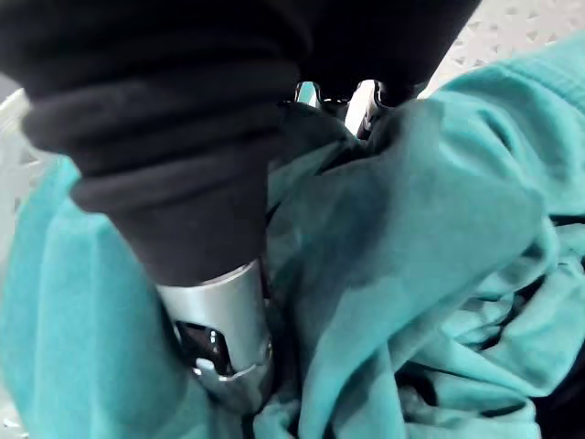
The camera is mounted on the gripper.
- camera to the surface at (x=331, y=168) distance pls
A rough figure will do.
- 10 centimeters
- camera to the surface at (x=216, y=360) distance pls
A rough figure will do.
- 7 centimeters
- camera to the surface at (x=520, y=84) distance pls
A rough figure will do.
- 10 centimeters
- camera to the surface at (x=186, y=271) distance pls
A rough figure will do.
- 6 centimeters
